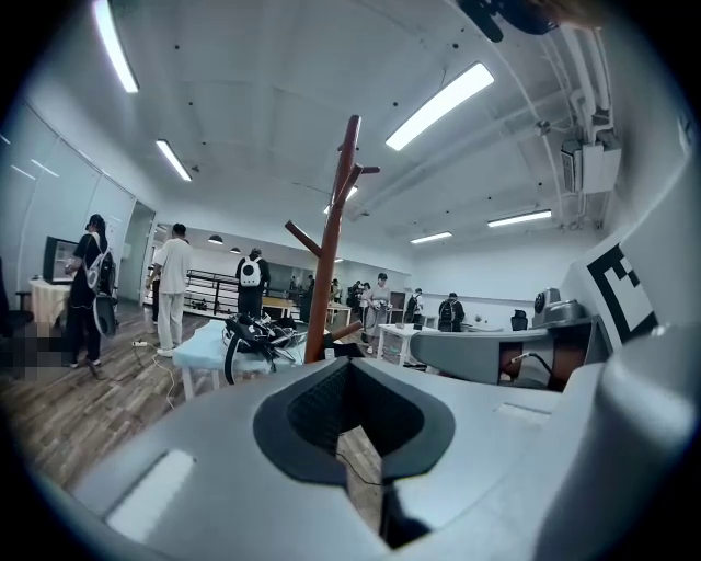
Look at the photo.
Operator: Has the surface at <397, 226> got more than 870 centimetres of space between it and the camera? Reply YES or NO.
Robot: NO.
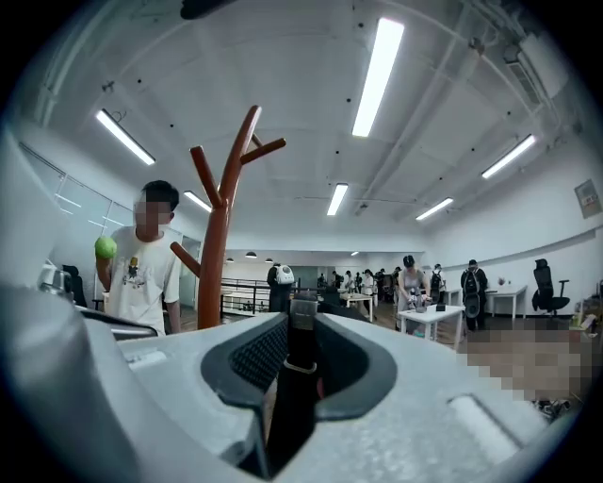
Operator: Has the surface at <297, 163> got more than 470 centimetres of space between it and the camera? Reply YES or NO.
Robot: NO.
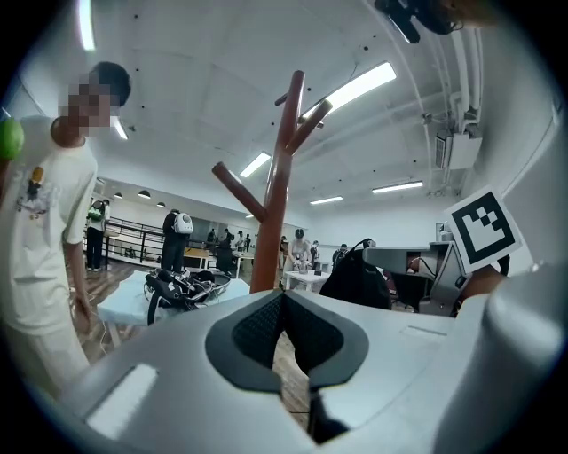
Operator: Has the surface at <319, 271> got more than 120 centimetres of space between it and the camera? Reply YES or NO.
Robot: YES.
